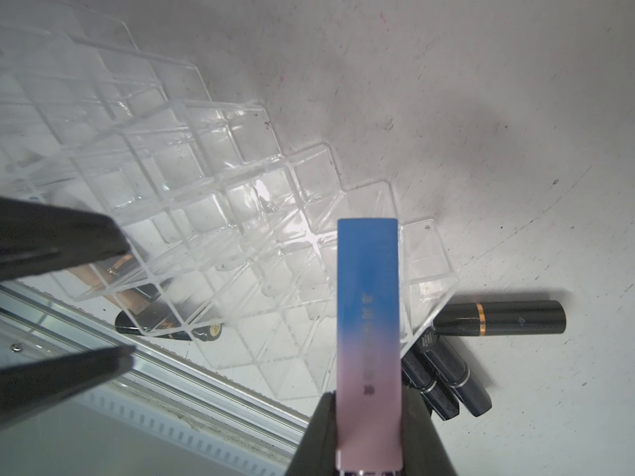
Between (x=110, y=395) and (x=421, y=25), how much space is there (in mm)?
401

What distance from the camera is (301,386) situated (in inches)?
9.47

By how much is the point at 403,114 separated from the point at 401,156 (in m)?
0.020

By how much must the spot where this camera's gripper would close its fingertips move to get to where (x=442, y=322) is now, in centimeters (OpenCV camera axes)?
(6.3, -0.3, 7.1)

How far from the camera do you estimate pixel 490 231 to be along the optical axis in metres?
0.145

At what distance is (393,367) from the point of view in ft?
0.265

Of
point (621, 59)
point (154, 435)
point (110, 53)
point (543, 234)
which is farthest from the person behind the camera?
point (154, 435)

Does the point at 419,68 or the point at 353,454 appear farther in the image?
the point at 419,68

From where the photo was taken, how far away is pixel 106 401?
1.013ft

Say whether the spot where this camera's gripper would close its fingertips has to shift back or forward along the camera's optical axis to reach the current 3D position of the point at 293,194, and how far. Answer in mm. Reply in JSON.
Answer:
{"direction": "forward", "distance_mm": 77}

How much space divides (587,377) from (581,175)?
5.72 inches

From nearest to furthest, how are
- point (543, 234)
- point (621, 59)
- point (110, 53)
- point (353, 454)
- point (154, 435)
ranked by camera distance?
point (353, 454) → point (621, 59) → point (543, 234) → point (110, 53) → point (154, 435)

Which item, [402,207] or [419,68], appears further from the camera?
[402,207]

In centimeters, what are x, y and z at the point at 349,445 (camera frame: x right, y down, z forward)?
(1.0, 5.8, 7.7)

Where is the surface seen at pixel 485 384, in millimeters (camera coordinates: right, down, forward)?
(132, 108, 189)

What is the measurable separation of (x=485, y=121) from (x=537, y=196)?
0.162ft

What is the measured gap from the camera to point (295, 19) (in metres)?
0.134

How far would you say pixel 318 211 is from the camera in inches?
6.60

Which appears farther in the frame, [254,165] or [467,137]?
[254,165]

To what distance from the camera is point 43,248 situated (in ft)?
0.235

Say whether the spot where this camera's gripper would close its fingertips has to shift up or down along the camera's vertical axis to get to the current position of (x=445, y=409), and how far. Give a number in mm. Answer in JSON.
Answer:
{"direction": "down", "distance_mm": 66}

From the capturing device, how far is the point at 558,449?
19.6 centimetres

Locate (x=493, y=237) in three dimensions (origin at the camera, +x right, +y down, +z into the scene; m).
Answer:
(0.106, 0.000, 0.146)

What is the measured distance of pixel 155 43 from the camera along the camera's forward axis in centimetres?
15.7

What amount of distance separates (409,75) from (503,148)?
0.195ft

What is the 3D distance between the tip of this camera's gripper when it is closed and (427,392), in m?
0.122

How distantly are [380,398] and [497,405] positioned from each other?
7.46 inches
